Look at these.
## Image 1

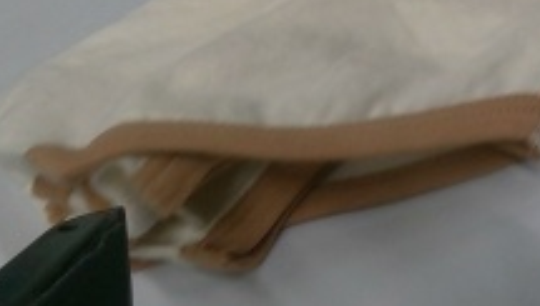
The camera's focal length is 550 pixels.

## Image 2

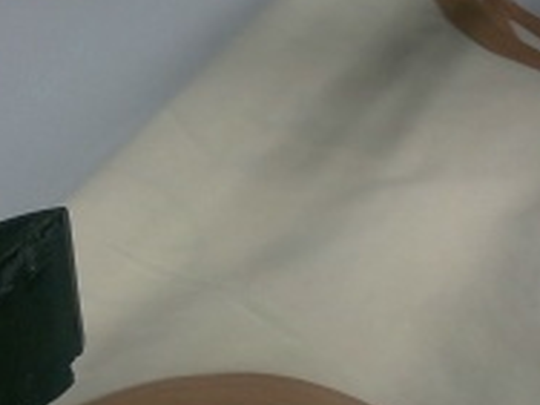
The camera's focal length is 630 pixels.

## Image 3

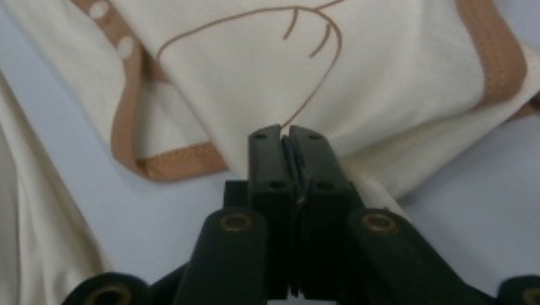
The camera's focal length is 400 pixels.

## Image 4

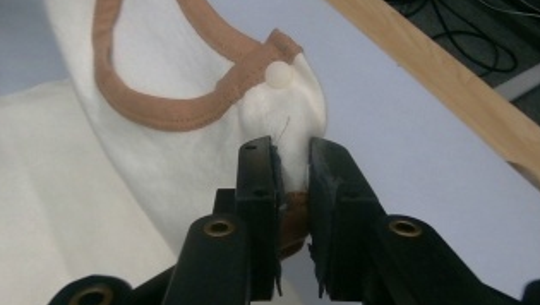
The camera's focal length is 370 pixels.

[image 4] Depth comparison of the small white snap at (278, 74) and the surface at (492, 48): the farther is the surface at (492, 48).
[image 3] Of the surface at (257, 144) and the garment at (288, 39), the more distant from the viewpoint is the garment at (288, 39).
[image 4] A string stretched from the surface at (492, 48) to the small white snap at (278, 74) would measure 1761 millimetres.
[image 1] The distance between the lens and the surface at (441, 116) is 135 millimetres.
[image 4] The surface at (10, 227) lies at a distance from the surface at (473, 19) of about 1868 millimetres.
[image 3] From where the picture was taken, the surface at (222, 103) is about 123 millimetres away.
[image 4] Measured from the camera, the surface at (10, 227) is 226 millimetres away.
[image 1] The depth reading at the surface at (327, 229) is 149 millimetres.
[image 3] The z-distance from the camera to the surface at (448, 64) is 116 millimetres.
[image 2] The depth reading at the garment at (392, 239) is 228 millimetres.
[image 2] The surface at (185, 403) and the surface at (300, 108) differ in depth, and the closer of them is the surface at (185, 403).
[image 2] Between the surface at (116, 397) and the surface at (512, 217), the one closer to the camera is the surface at (116, 397).
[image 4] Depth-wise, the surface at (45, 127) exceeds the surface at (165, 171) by 137 millimetres.
